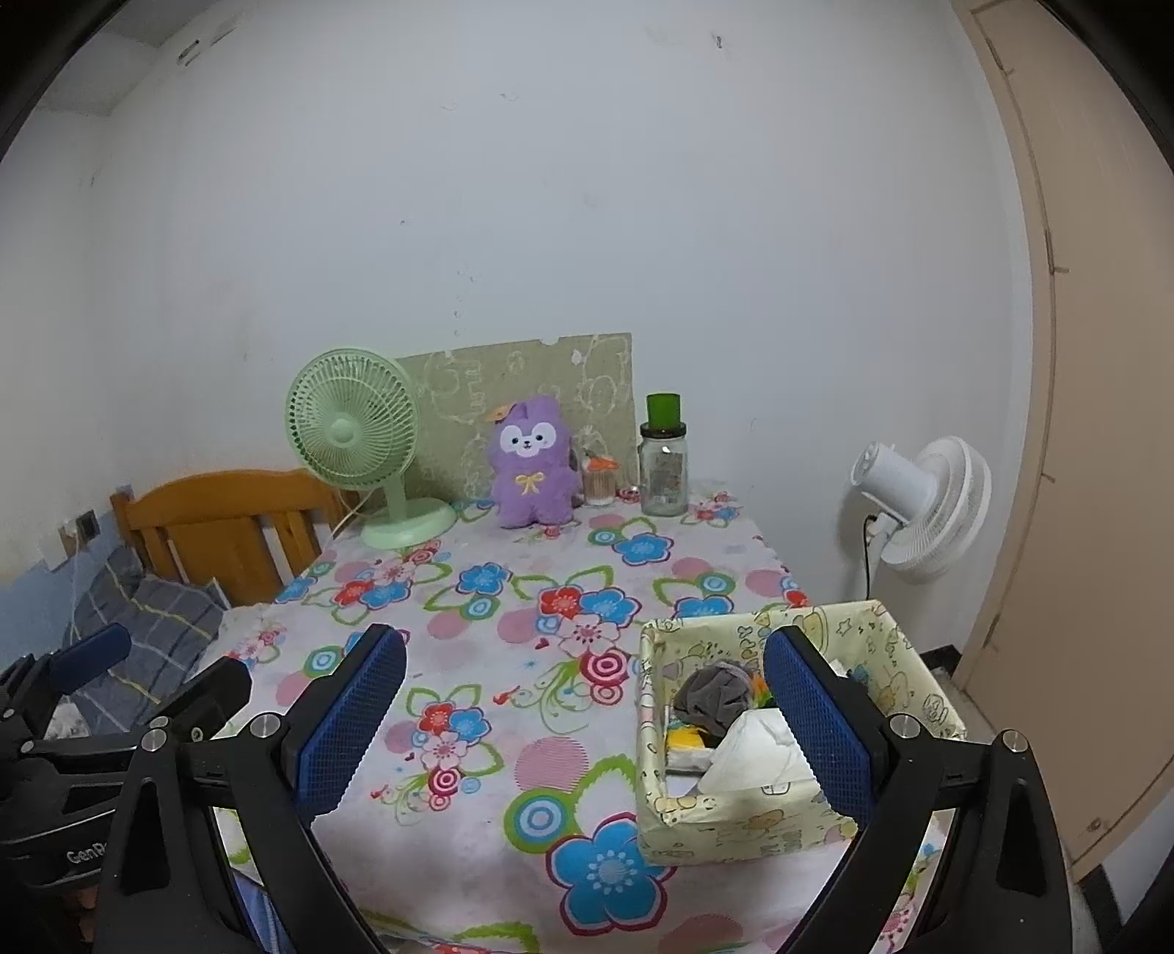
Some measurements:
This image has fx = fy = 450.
> Where in the image do you see the table, and how far from the camera (in mm)?
(513,587), 553 millimetres
> How far back from the lens is the fabric box at pixel (734,815), in mm?
171 millimetres
> Where in the image do you see the green fan, and how far from the camera (in mm)?
(352,434), 562 millimetres
> Compute the depth of the white floor fan at pixel (924,505) in camera coordinates. In mm, please.
636 millimetres
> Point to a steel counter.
This image doesn't seem to have a steel counter in it.
